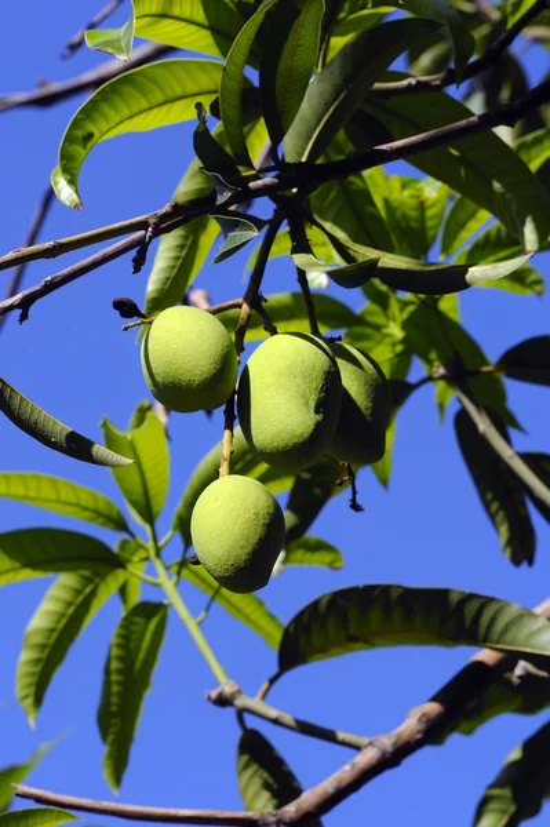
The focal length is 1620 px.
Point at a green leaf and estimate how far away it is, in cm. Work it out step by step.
Location: (423, 272)
Edges: (338, 252), (520, 266)
Apparent span = sqrt((520 - 338)^2 + (266 - 252)^2) = 183 px
Real span ≈ 12.4 cm
Depth = focal length * real span / apparent span = 1620 * 12.4 / 183 = 109.8 cm
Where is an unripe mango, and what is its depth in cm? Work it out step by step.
Location: (290, 400)
Edges: (284, 467), (295, 334)
Apparent span = sqrt((295 - 284)^2 + (467 - 334)^2) = 133 px
Real span ≈ 8.7 cm
Depth = focal length * real span / apparent span = 1620 * 8.7 / 133 = 106.0 cm
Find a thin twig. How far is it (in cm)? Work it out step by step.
Location: (280, 717)
Edges: (208, 692), (363, 746)
Apparent span = sqrt((363 - 208)^2 + (746 - 692)^2) = 164 px
Real span ≈ 13.2 cm
Depth = focal length * real span / apparent span = 1620 * 13.2 / 164 = 130.4 cm
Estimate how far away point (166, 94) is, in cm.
130.7
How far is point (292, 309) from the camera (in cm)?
169.5
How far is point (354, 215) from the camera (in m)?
1.500
